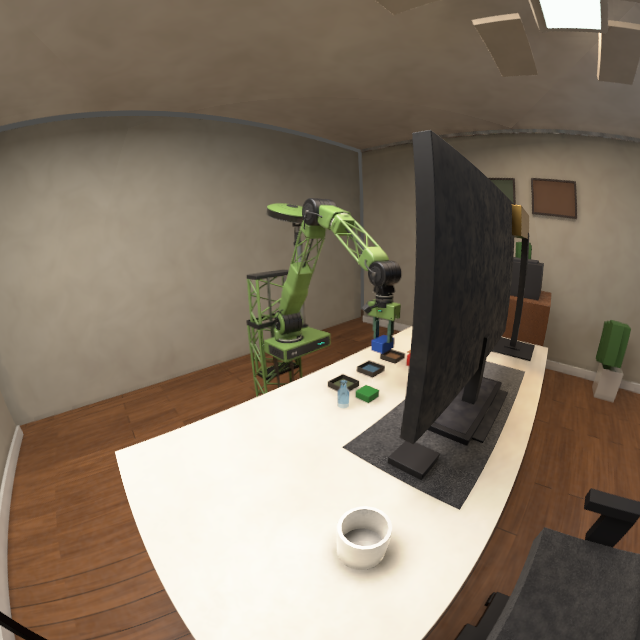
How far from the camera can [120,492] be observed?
1.240m

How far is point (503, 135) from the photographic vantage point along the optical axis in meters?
2.329

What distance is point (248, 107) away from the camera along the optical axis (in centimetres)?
219.0

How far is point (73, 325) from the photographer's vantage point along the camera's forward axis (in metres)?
1.935

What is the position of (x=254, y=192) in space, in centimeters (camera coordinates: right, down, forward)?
(-76.4, -148.7, 302.1)

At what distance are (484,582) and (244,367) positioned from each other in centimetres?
289.3

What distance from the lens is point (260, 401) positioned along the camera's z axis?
3.331ft

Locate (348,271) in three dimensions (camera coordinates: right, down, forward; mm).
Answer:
(449, -765, 4412)

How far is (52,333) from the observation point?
70.26 inches

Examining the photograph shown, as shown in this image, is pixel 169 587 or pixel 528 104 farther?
pixel 528 104

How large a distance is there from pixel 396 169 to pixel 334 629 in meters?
4.321

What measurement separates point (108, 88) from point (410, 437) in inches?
110.08

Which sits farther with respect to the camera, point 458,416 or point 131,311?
point 131,311

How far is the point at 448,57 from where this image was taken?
4.071 ft

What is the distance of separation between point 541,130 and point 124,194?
14.380 feet

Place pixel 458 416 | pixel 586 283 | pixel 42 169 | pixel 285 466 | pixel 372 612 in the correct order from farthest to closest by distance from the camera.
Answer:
pixel 586 283, pixel 42 169, pixel 458 416, pixel 285 466, pixel 372 612

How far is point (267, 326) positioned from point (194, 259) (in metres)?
1.599

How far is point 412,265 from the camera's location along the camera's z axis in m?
3.748

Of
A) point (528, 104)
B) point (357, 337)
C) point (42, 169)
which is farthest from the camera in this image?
point (357, 337)

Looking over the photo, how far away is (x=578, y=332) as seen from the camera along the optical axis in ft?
7.383

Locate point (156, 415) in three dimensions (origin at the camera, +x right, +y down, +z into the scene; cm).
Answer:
(-142.8, 83.4, 209.8)

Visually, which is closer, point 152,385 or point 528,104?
point 528,104

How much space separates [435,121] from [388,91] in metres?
0.898
